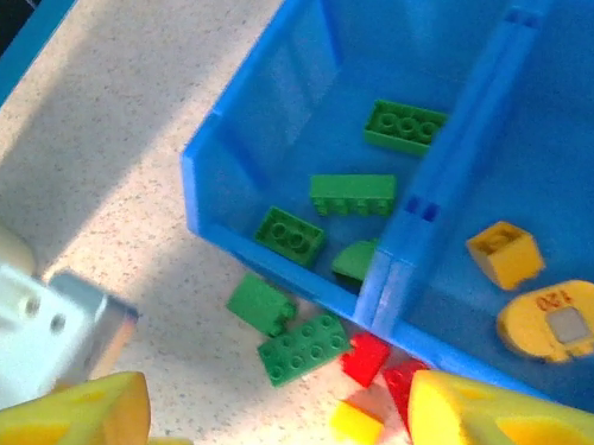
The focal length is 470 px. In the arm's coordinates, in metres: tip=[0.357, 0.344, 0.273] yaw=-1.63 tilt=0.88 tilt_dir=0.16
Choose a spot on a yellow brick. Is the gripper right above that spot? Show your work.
Yellow brick: pixel (503, 250)
Where the gripper would land: (367, 409)
Gap right in the image ~ 0.097 m
Gap up in the image ~ 0.097 m
Image right, in the arm's axes = (cos(yaw), sin(yaw)) = (cos(-1.63), sin(-1.63)) = (-0.059, -0.998)
Image up, in the arm's axes = (-sin(yaw), cos(yaw)) = (0.998, -0.059)
Move = gap right * image right + gap up * image up = 0.097 * (-0.059, -0.998) + 0.097 * (0.998, -0.059) = (0.091, -0.103) m
New position = tip + move = (0.357, 0.344) + (0.091, -0.103) = (0.448, 0.241) m
Length of the move = sqrt(0.091**2 + (-0.103)**2) = 0.137 m
Lined up (within 0.02 m)? 0.137 >= 0.02, so no
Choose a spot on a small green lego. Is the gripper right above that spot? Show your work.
Small green lego: pixel (403, 128)
Where the gripper would land: (367, 409)
Gap right in the image ~ 0.046 m
Gap up in the image ~ 0.210 m
Image right, in the arm's axes = (cos(yaw), sin(yaw)) = (cos(-1.63), sin(-1.63)) = (-0.059, -0.998)
Image up, in the arm's axes = (-sin(yaw), cos(yaw)) = (0.998, -0.059)
Move = gap right * image right + gap up * image up = 0.046 * (-0.059, -0.998) + 0.210 * (0.998, -0.059) = (0.207, -0.058) m
New position = tip + move = (0.357, 0.344) + (0.207, -0.058) = (0.564, 0.286) m
Length of the move = sqrt(0.207**2 + (-0.058)**2) = 0.215 m
Lined up (within 0.02 m)? 0.215 >= 0.02, so no
